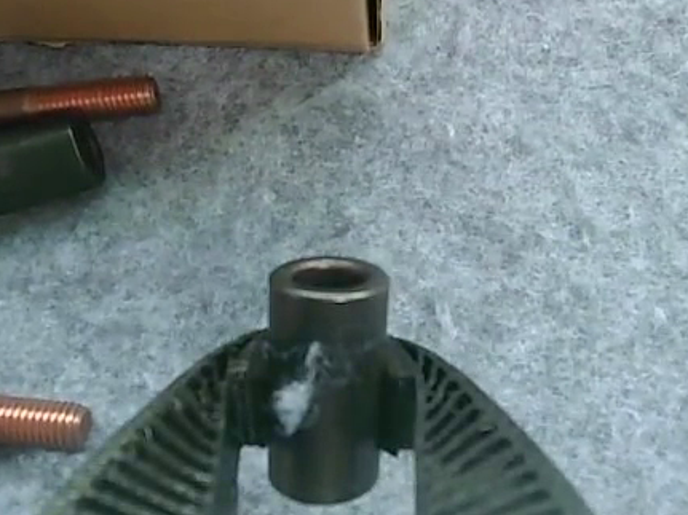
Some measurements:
Operator: Compute the depth of the bolt at x=34, y=106 in camera coordinates.
A) 17.1 centimeters
B) 37.1 centimeters
Robot: A
Operator: Am I right that point x=83, y=380 is closer to the camera than the black sleeve at x=323, y=322, or not?
A) No
B) Yes
Robot: A
Operator: Which has more distance from the camera: point x=479, y=480 or point x=51, y=348?
A) point x=51, y=348
B) point x=479, y=480
Robot: A
Operator: How far away from the viewer does point x=35, y=303 sit?
A) 46.5 centimeters
B) 27.8 centimeters
C) 16.6 centimeters
D) 77.9 centimeters
Robot: C
Operator: Estimate the real-world distance between the bolt at x=34, y=106 and the black sleeve at x=323, y=322.
A) 14.7 centimeters
B) 10.4 centimeters
Robot: B
